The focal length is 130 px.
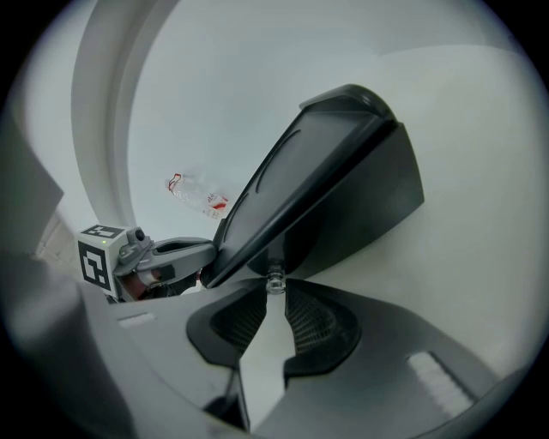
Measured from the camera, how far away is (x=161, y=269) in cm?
11.1

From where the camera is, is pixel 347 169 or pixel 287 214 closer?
pixel 347 169

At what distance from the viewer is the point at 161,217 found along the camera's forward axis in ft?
1.785

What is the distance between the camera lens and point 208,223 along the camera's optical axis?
583 millimetres

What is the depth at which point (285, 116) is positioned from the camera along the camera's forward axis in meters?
0.299

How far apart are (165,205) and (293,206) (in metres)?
0.670

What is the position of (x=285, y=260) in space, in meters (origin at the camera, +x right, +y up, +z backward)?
(0.009, -0.040, -0.118)

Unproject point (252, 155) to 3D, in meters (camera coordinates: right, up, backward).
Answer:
(-0.073, 0.194, -0.378)

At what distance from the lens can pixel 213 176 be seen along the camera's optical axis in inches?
16.46

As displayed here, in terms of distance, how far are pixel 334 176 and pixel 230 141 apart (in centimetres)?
38.5

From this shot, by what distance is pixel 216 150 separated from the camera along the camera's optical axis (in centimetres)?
35.7

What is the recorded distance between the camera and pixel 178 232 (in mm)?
635

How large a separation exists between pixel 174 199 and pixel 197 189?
15.3 cm

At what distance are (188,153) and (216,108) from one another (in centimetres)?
17.2

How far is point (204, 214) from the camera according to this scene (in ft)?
1.385

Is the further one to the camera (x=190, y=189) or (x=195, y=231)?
(x=195, y=231)

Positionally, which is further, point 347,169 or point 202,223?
point 202,223

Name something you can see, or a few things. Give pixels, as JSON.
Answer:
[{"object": "small clear knob", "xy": [274, 280]}]
